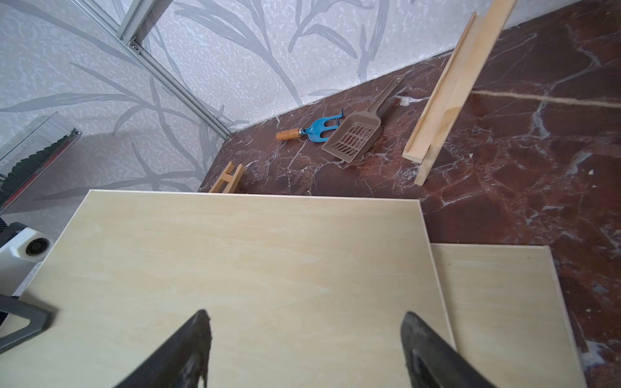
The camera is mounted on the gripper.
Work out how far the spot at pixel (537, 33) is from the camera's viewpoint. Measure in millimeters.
approximately 326 mm
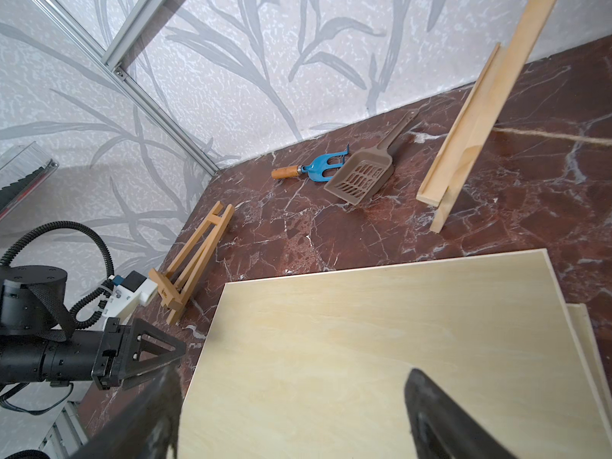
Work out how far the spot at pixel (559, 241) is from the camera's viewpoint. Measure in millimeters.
approximately 270 mm
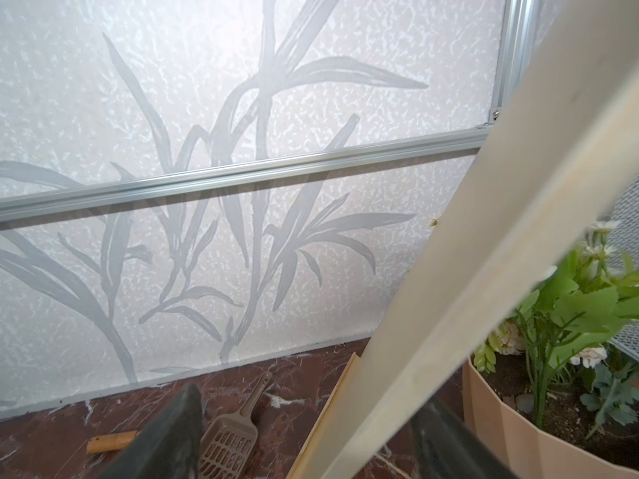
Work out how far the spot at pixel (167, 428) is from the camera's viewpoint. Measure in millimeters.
approximately 69 mm
